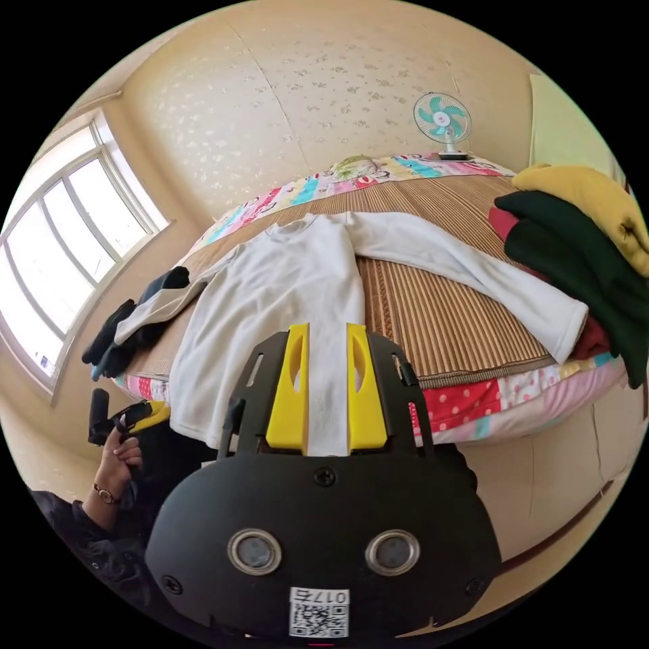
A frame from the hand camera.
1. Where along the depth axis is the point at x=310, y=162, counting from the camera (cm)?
Maybe 120.4 cm.
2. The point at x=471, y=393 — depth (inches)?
Somewhere near 6.8 in.
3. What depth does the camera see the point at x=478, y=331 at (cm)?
The camera is 20.2 cm from the point at x=478, y=331.
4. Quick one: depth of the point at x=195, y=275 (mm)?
That's 738 mm.
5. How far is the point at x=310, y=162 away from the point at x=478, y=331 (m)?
Roughly 1.739 m in a straight line.
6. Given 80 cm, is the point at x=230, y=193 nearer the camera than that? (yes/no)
No.
